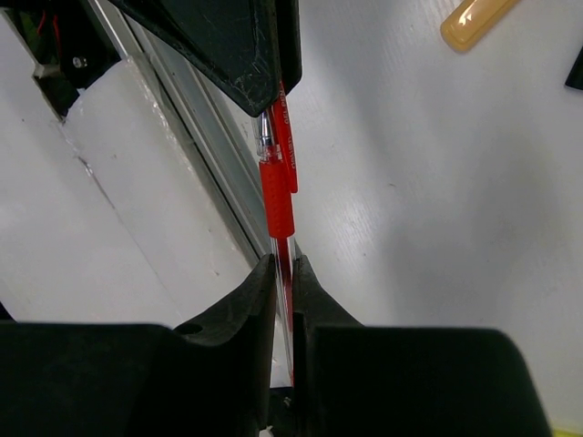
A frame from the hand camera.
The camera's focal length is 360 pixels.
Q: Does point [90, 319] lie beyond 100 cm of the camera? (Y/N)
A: N
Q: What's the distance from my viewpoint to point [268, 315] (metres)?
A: ~0.090 m
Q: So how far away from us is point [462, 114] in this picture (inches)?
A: ~10.0 in
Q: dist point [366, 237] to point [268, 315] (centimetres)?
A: ~24.4 cm
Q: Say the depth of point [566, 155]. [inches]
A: ~9.5 in
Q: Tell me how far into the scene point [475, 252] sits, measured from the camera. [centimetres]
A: ~29.2 cm
